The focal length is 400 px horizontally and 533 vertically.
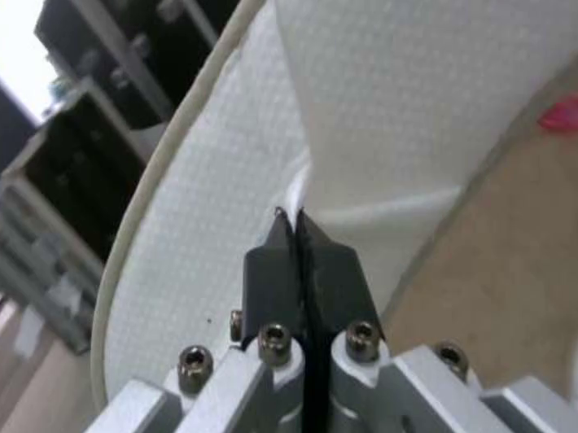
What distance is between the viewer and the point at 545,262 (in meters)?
0.69

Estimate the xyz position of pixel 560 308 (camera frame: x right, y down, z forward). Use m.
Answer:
(0.415, 0.107, 0.628)

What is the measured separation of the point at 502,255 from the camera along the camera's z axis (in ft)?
2.44

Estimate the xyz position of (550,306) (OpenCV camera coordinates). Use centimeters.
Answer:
(40.7, 10.6, 63.8)

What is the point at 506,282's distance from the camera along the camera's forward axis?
70.9 centimetres

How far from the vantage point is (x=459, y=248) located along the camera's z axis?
820 millimetres

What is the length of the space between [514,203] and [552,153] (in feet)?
0.34

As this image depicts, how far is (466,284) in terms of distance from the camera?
0.76 meters

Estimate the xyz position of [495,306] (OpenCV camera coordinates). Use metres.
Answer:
(0.353, 0.117, 0.697)

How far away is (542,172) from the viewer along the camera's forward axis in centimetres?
79.1

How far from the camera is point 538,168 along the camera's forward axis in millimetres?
802

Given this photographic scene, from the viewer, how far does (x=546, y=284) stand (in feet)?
2.17

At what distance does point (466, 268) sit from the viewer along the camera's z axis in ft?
2.56
